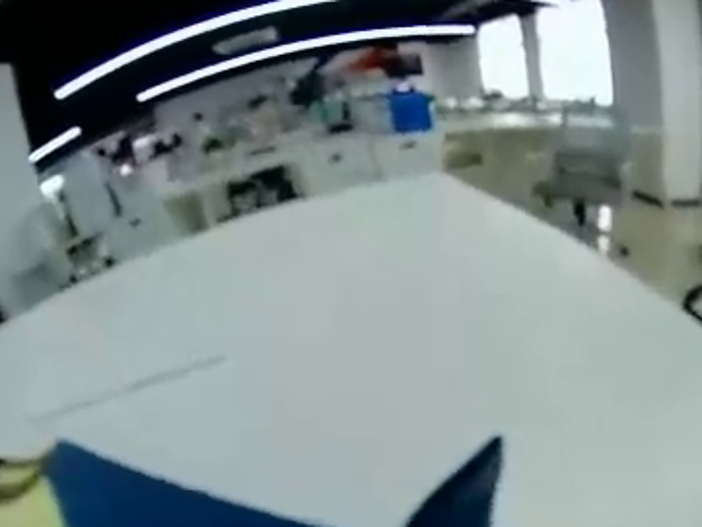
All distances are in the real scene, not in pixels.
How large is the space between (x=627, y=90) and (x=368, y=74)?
409.1 cm

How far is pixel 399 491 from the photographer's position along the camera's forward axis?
0.210m

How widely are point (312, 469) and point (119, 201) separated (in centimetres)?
237.6

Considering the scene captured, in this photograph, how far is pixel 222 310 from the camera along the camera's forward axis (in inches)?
19.95

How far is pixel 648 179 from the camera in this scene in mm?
2898

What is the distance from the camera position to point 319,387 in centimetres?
31.8

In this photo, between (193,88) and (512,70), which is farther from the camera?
(193,88)

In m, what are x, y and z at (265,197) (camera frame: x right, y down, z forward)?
(-1.015, -0.825, 4.825)

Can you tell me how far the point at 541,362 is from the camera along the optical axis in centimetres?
28.8

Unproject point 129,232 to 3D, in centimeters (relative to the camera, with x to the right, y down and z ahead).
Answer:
(-128.6, -25.5, 216.1)

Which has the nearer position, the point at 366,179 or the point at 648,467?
the point at 648,467

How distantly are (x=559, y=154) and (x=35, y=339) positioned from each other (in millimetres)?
2693

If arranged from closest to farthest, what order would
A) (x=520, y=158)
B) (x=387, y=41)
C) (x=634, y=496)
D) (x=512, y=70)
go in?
(x=634, y=496) < (x=520, y=158) < (x=512, y=70) < (x=387, y=41)

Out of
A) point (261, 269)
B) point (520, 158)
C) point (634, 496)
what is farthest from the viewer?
point (520, 158)

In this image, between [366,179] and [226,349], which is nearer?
[226,349]

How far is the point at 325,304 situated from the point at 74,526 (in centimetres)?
33.7

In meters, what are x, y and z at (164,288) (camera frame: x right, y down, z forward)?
(-0.320, 0.028, 0.655)

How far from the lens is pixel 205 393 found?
0.346 metres

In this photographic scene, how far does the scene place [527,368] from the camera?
0.940 feet

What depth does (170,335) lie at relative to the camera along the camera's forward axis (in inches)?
18.94

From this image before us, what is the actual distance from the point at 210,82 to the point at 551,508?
711.0 centimetres

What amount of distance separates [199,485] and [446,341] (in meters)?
0.232

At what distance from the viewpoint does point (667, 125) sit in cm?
277.9
